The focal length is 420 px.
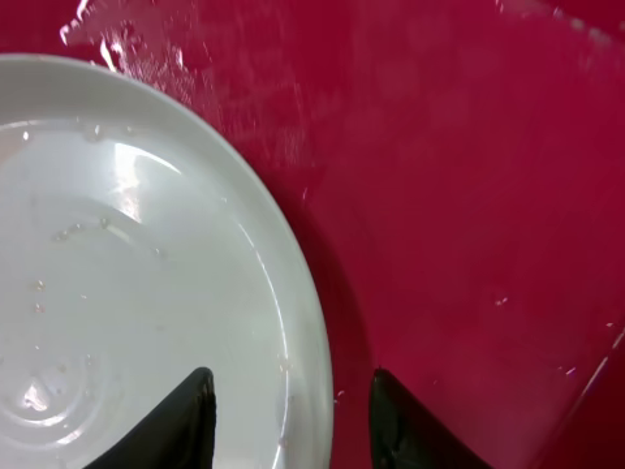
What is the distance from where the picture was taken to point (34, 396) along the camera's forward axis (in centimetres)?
12.3

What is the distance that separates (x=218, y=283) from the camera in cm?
12.2

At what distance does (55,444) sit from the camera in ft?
0.40

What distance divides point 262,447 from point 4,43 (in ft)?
0.50

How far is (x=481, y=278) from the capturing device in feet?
0.41

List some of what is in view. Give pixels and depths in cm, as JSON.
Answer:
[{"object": "tray", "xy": [504, 196], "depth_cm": 12.5}, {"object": "plate", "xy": [74, 261], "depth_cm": 12.4}]

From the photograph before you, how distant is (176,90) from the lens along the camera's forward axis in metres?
0.13

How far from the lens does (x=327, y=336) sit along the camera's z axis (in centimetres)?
12.2

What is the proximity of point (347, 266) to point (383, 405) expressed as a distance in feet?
0.16

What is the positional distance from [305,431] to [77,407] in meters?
0.07

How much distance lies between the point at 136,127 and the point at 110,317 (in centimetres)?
5.8

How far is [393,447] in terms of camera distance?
0.07 metres

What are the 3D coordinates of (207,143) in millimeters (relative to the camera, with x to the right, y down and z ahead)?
(-31, -27, 122)

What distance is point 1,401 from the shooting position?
0.12 meters

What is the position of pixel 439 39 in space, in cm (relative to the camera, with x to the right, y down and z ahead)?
(3.8, -5.9, 12.9)
